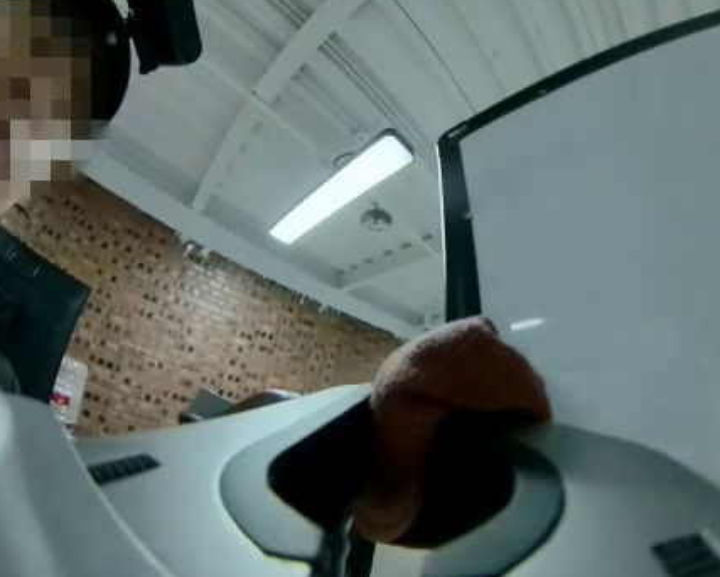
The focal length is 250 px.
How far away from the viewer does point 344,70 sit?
3.336ft

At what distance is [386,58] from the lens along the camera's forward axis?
0.93 m

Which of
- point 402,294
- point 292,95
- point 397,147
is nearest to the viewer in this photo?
point 397,147

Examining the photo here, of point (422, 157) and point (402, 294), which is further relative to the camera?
point (402, 294)

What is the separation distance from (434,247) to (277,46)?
180.6cm

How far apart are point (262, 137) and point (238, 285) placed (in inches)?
48.24

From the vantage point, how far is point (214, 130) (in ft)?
4.71

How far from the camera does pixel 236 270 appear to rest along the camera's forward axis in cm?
213.3

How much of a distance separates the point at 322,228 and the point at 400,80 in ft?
4.74

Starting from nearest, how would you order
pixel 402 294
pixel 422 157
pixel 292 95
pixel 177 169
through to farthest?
pixel 292 95 → pixel 422 157 → pixel 177 169 → pixel 402 294

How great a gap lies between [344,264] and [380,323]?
93.0cm

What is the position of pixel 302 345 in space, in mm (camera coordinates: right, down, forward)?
(-550, 541, 2422)

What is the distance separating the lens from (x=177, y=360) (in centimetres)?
168.0

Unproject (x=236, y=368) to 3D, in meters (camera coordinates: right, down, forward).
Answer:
(-0.997, 0.653, 1.964)

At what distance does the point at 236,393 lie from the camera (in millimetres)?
1910

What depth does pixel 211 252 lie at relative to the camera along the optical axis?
6.575ft

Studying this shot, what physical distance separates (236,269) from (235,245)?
0.22m

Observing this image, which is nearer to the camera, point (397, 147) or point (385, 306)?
point (397, 147)

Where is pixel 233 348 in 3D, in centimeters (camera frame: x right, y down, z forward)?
(-102.9, 49.4, 198.6)

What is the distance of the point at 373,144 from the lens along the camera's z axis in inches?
38.78

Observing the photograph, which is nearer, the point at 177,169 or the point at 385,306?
the point at 177,169

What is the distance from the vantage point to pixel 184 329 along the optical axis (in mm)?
1759

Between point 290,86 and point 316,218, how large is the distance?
775mm
